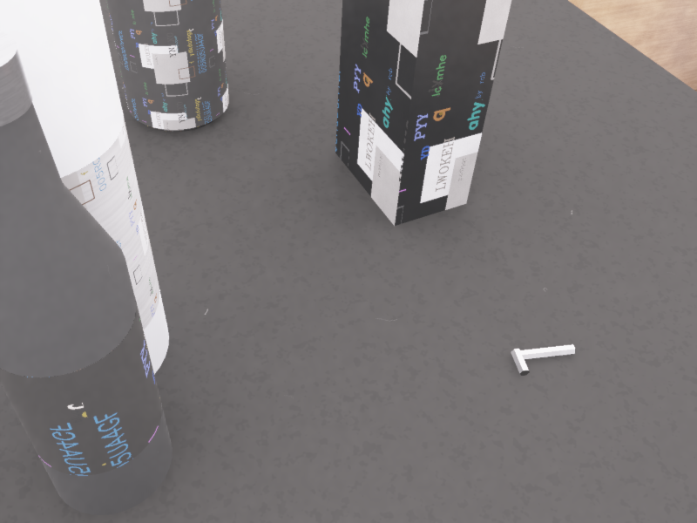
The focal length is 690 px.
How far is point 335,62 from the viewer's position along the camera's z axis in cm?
66.5

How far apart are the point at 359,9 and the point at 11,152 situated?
11.71 inches

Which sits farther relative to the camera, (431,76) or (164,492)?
(431,76)

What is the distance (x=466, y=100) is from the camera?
0.450m

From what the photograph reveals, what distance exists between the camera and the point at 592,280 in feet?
1.551

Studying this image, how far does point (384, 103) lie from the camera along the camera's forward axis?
459mm

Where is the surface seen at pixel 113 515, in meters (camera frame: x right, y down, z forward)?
(-0.116, 0.125, 0.340)

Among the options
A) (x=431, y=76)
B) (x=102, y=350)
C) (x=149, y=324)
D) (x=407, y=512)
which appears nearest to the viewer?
(x=102, y=350)

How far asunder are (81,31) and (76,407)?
14.5 cm

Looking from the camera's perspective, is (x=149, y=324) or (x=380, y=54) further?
(x=380, y=54)

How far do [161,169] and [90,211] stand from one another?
0.243 meters

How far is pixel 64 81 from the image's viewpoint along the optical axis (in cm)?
25.8

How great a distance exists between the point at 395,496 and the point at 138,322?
162 millimetres

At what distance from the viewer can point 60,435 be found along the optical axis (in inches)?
11.31

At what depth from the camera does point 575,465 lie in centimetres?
37.2

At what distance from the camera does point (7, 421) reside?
0.373m

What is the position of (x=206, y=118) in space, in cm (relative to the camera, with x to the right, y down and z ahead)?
(-11.6, -11.8, 56.8)

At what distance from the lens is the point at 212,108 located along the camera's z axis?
566 millimetres

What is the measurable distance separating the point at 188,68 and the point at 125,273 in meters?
0.306

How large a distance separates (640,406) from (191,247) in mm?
303

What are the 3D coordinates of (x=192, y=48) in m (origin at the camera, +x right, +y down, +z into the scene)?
(-0.118, -0.160, 0.520)

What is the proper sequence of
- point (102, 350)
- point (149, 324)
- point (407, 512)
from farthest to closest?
point (149, 324), point (407, 512), point (102, 350)

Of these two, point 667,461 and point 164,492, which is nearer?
point 164,492
